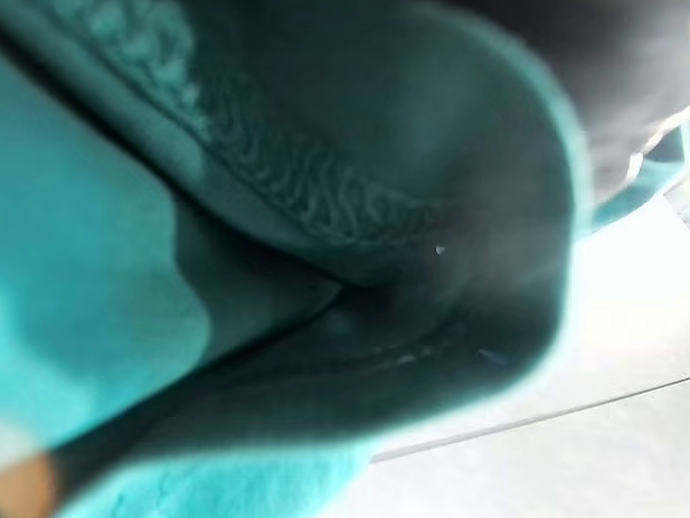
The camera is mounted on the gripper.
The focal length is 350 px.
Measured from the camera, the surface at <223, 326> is 79 millimeters away.
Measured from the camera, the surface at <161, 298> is 72 millimeters away.
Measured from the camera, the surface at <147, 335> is 70 millimeters away.
